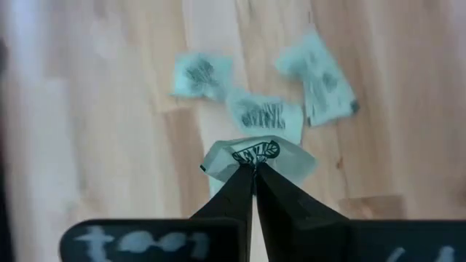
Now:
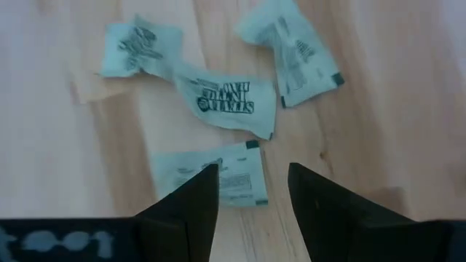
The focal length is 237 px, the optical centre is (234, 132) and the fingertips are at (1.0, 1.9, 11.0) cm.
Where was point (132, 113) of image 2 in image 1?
[194, 124]
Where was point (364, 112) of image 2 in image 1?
[376, 133]
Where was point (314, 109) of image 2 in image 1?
[334, 128]
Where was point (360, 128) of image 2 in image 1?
[372, 146]
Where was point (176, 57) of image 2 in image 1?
[228, 84]
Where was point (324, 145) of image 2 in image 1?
[340, 159]
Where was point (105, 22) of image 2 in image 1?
[175, 53]
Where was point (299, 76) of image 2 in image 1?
[323, 102]
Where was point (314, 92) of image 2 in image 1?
[334, 115]
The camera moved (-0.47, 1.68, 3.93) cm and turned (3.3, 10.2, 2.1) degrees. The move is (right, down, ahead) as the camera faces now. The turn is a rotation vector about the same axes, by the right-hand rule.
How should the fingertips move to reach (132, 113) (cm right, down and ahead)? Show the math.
Same point in image 1: (194, 124)
Lens distortion: small
Corrected for the turn = (194, 124) rotated by (-3.3, -10.2, -2.1) degrees = (149, 140)
Shift in y = 140 - 113 = 27 px
Pixels from centre = 140 - 132 = 8 px
Depth = (focal length * move down - pixels from centre * move ahead) / shift = (237 * 1.68 - 8 * 3.93) / 27 = (398.16 - 31.44) / 27 = 366.72 / 27 = 13.6 cm
Right of the camera = (x - centre x) * depth / focal length = (132 - 234) * 13.6 / 237 = -5.9 cm
Down from the camera = (y - centre y) * depth / focal length = (113 - 132) * 13.6 / 237 = -1.1 cm
From the fingertips = (right, down, depth) - fingertips = (-5.9, -1.1, 13.6) - (1.0, 1.9, 11.0) = (-6.9, -3.0, 2.6) cm
Is that point where the fingertips would close? no
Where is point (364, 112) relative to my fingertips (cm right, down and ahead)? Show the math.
Same point in image 1: (376, 133)
Lens distortion: small
Corrected for the turn = (376, 133) rotated by (-3.3, -10.2, -2.1) degrees = (324, 142)
Shift in x = 324 - 364 = -40 px
Pixels from centre = 324 - 234 = 90 px
Depth = (focal length * move right - pixels from centre * move ahead) / shift = (237 * (-0.47) - 90 * 3.93) / (-40) = (-111.39 - 353.7) / (-40) = -465.09 / (-40) = 11.6 cm
Right of the camera = (x - centre x) * depth / focal length = (364 - 234) * 11.6 / 237 = 6.4 cm
Down from the camera = (y - centre y) * depth / focal length = (112 - 132) * 11.6 / 237 = -1.0 cm
From the fingertips = (right, down, depth) - fingertips = (6.4, -1.0, 11.6) - (1.0, 1.9, 11.0) = (5.4, -2.9, 0.6) cm
Is that point where the fingertips would close? no
